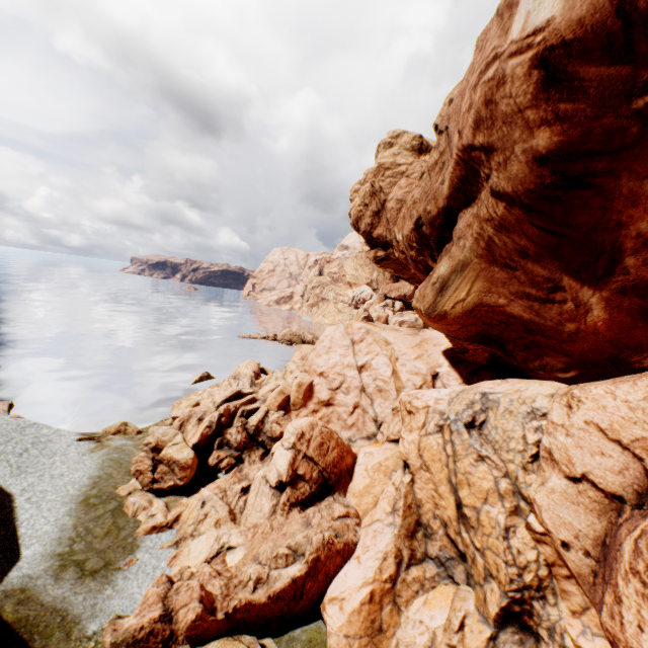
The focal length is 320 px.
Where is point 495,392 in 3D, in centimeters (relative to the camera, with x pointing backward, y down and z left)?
(-1202, 254, -637)

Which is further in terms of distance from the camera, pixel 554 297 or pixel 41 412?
pixel 41 412

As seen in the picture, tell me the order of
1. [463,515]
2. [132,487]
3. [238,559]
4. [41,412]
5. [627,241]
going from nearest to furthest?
[627,241] < [463,515] < [238,559] < [132,487] < [41,412]

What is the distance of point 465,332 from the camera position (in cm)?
1387

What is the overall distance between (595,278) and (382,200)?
41.8 metres

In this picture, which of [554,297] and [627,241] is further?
[554,297]

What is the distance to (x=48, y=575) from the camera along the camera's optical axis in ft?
38.6

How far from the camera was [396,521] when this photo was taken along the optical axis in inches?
521

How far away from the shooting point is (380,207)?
4838cm

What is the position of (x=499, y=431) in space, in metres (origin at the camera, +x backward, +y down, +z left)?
(-11.23, 3.74, -6.09)

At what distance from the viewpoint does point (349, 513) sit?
14453 mm

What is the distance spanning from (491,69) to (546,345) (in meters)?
8.55

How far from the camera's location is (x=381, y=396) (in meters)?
19.1

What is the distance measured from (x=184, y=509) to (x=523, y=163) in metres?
19.5

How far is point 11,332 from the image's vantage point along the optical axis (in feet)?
149

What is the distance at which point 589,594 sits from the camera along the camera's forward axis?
26.8ft

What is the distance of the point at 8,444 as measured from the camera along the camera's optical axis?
1916 cm

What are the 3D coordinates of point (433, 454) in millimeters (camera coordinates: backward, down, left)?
(-12852, 5161, -4357)

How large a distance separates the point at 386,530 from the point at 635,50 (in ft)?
52.8

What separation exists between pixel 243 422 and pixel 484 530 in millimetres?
14565

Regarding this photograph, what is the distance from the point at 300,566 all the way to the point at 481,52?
19169 millimetres

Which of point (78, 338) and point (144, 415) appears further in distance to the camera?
point (78, 338)

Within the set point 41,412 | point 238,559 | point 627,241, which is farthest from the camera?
point 41,412
